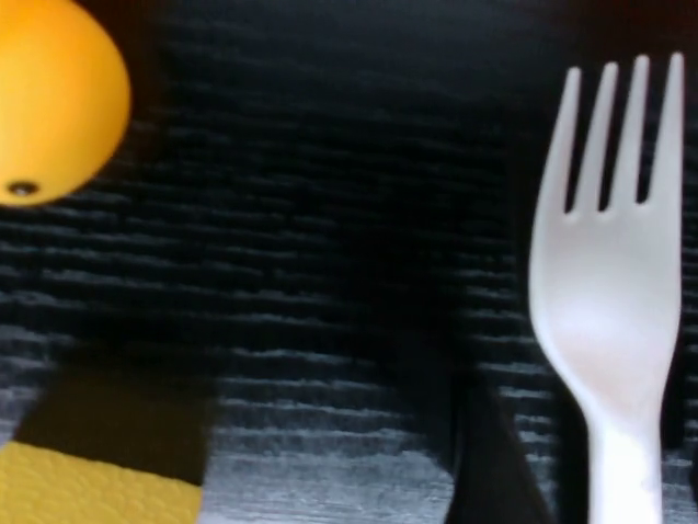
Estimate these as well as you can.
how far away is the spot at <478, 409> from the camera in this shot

0.100 meters

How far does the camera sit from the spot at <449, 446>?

0.121 meters

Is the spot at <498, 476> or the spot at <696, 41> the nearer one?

The spot at <498, 476>

